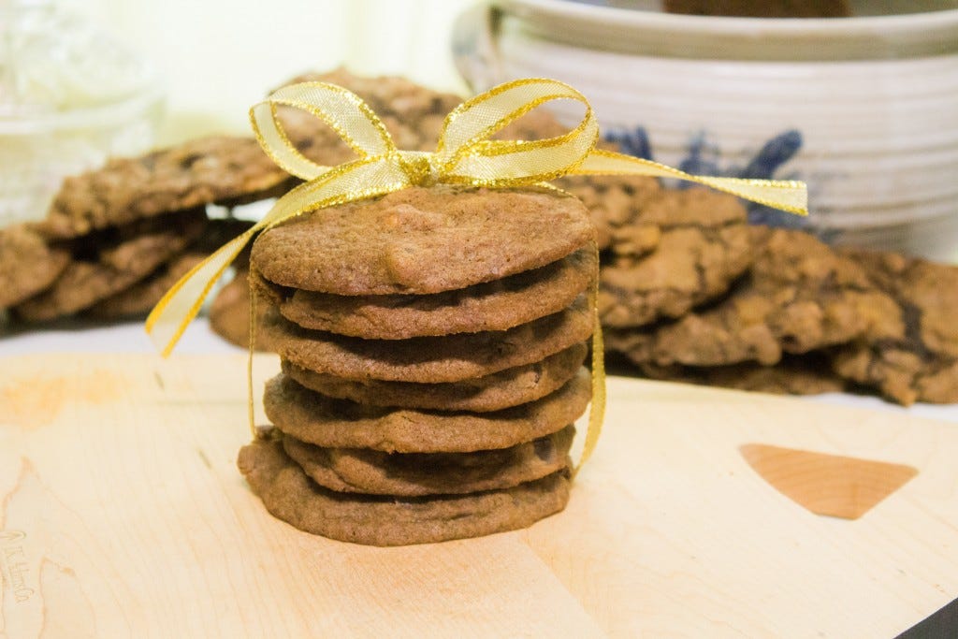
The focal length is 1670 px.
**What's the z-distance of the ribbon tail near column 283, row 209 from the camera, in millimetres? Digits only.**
381

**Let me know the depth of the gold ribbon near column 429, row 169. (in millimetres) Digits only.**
384

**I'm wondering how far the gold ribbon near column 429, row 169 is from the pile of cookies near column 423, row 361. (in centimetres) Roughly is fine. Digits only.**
5

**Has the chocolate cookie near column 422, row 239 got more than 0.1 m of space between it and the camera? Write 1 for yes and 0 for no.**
1

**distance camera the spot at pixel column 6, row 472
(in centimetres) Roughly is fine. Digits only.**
39

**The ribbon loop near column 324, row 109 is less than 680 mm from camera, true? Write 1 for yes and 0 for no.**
1

